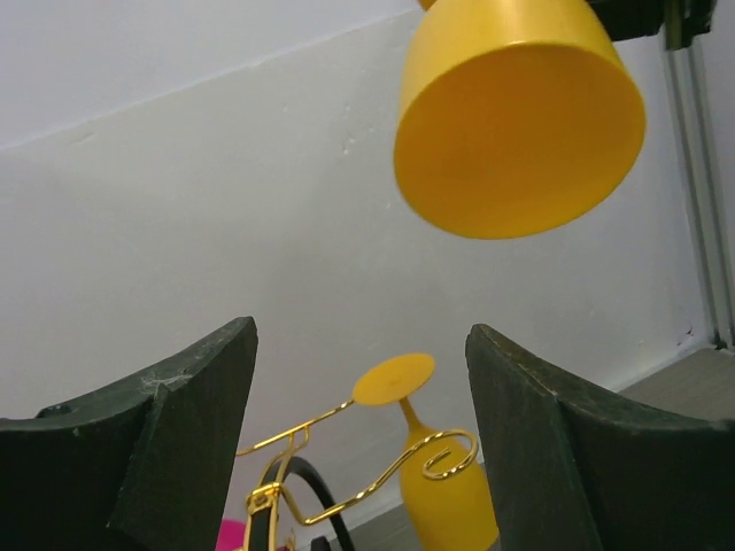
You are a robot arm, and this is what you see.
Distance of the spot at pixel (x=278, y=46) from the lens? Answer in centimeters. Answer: 49.4 cm, roughly.
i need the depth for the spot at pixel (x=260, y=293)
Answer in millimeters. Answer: Depth: 540 mm.
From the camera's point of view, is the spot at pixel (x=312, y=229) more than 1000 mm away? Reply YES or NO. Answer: NO
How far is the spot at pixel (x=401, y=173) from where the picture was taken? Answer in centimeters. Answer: It's roughly 15.9 cm from the lens.
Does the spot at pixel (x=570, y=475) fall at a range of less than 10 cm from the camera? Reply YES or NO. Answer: YES
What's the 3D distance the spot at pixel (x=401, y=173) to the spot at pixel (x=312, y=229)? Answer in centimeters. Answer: Roughly 38.8 cm.
